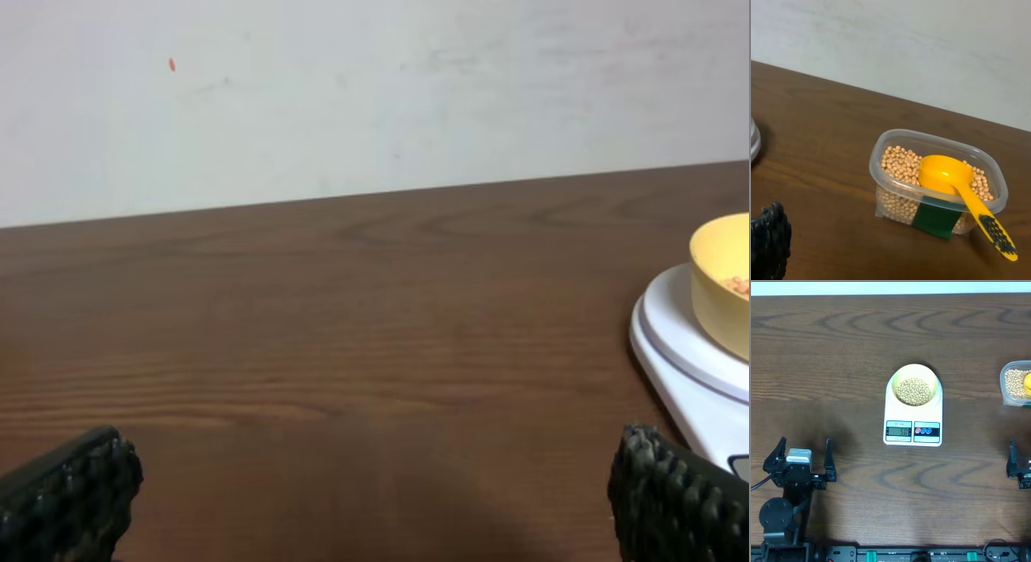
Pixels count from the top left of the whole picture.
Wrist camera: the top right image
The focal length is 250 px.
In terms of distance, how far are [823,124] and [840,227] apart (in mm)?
220

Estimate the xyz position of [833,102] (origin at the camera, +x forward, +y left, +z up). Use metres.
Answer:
(0.530, 0.116, 0.078)

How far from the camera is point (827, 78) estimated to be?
610mm

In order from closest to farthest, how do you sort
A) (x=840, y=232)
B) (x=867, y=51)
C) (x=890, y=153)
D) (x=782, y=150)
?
(x=840, y=232), (x=890, y=153), (x=782, y=150), (x=867, y=51)

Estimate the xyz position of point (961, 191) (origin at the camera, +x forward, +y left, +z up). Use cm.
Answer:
(25.5, -7.3, -5.3)

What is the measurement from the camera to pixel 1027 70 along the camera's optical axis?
0.557 metres

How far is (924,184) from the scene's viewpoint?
284 mm

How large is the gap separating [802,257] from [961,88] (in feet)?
1.607

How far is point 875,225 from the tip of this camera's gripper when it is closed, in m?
0.209

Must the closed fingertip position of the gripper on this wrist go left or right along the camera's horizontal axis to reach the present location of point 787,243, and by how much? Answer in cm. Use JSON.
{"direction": "left", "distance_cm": 4.6}

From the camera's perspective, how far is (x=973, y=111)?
2.041ft

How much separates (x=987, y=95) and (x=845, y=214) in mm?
456

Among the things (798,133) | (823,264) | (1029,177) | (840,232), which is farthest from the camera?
(1029,177)

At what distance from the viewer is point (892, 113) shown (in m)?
0.543

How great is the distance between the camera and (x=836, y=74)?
604 millimetres

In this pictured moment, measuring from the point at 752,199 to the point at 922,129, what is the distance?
32.3cm

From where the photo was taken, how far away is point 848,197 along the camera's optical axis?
321 millimetres

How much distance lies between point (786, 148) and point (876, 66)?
11.80 inches

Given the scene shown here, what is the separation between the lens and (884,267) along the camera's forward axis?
0.252 m

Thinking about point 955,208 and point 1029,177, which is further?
point 1029,177

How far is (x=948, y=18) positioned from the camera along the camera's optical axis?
518 millimetres

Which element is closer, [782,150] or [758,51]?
[782,150]

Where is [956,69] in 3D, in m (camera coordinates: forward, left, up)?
(0.571, -0.150, 0.162)

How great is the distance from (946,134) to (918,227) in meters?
0.264

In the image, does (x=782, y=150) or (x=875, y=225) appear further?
(x=782, y=150)

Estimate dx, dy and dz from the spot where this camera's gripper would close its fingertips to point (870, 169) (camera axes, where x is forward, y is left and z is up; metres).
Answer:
(0.181, 0.029, 0.003)

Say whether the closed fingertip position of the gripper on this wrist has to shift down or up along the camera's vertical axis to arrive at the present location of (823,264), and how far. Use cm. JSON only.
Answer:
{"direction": "down", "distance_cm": 8.4}
